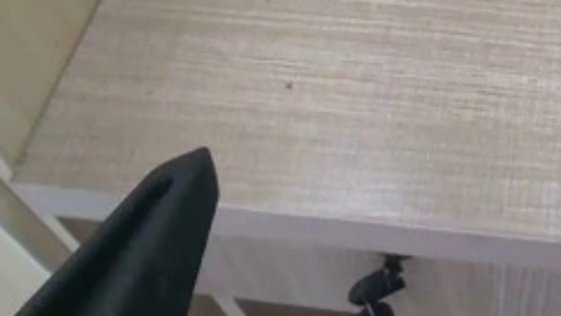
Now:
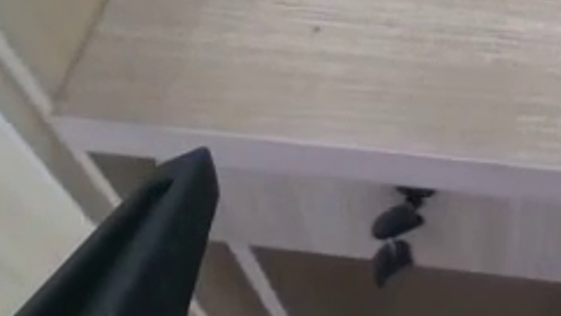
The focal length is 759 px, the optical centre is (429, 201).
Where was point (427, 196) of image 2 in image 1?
[408, 260]
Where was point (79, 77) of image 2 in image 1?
[42, 140]
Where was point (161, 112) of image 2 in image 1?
[125, 178]
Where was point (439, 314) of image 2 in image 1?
out of view
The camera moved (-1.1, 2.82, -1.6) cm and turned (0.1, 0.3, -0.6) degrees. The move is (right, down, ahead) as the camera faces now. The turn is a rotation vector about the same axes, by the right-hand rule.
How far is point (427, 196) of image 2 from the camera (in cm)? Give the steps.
Match in image 1: (408, 260)
Lens distortion: small
With the camera's turn undone = (408, 260) rotated by (-0.1, -0.3, 0.6) degrees = (403, 261)
Parallax in y = 261 - 196 = 65 px
Pixels from centre = 261 - 201 = 60 px
Depth = (focal length × move down - pixels from centre × move ahead) / parallax = (759 × 2.82 - 60 × (-1.6)) / 65 = (2140.38 - (-96)) / 65 = 2236.38 / 65 = 34.4 cm
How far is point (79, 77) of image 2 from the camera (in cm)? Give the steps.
Match in image 1: (42, 140)
Lens distortion: small
With the camera's turn undone = (42, 140) rotated by (-0.1, -0.3, 0.6) degrees = (38, 137)
Parallax in y = 137 - 77 = 60 px
Pixels from centre = 137 - 201 = -64 px
Depth = (focal length × move down - pixels from centre × move ahead) / parallax = (759 × 2.82 - (-64) × (-1.6)) / 60 = (2140.38 - 102.4) / 60 = 2037.98 / 60 = 34.0 cm
